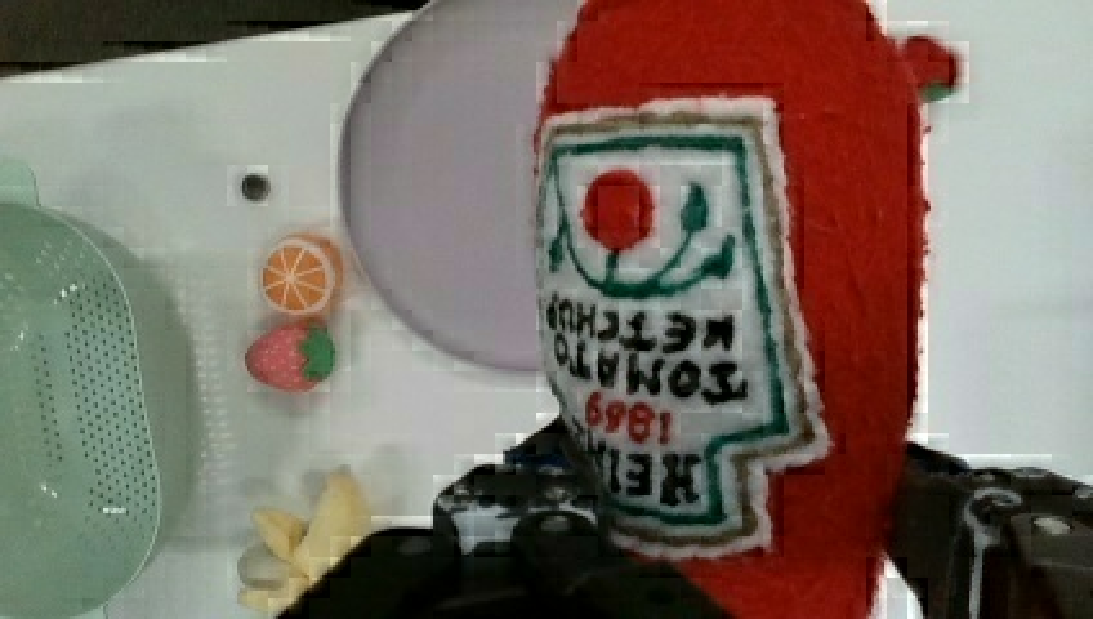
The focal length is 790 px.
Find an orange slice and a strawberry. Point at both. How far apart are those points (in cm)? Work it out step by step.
Orange slice: at (302, 272), depth: about 47.2 cm
Strawberry: at (290, 354), depth: about 46.0 cm
Difference in the image plane: about 4.8 cm
Depth difference = 47.2 - 46.0 = 1.2 cm
Total distance = sqrt(difference in the image plane^2 + depth difference^2) = sqrt(4.8^2 + 1.2^2) = 4.9 cm
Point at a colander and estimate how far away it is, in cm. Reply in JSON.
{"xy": [94, 341], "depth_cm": 49.2}
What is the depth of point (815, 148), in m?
0.118
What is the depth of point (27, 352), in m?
0.495
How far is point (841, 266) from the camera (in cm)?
12.2
